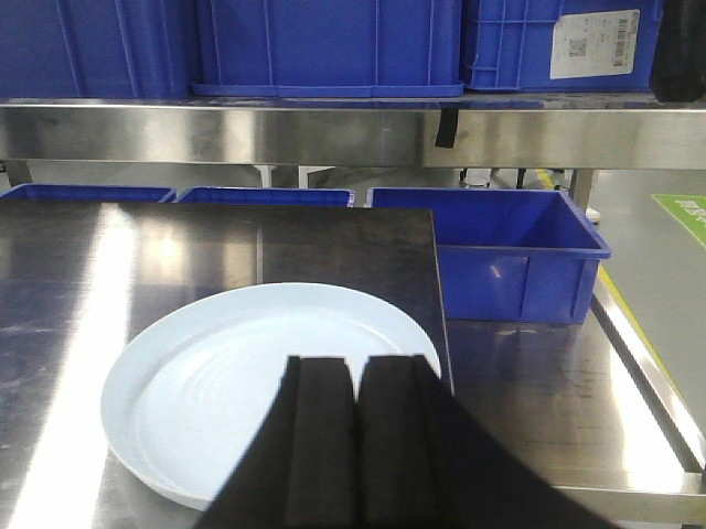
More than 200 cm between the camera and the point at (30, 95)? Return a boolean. false
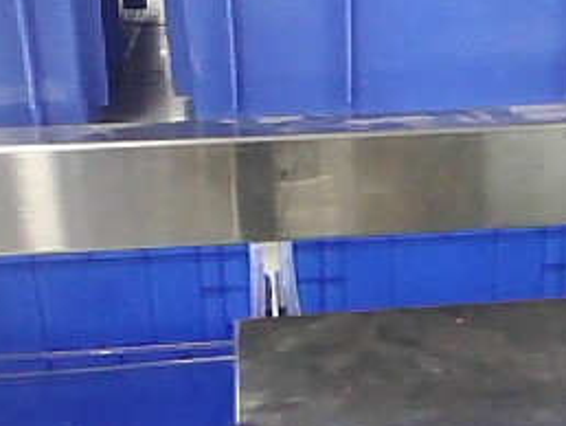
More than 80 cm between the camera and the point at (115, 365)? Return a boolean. true
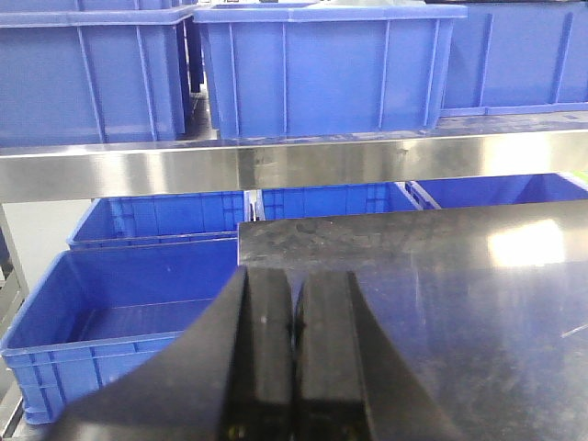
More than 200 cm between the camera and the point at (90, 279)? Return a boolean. false
